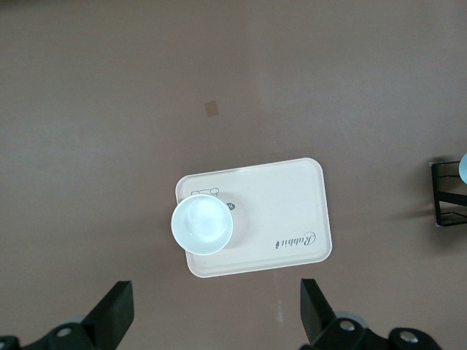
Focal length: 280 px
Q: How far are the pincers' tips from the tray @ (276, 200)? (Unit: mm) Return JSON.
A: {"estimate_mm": 432}
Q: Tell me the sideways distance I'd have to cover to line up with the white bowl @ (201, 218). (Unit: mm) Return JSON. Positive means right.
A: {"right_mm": -60}
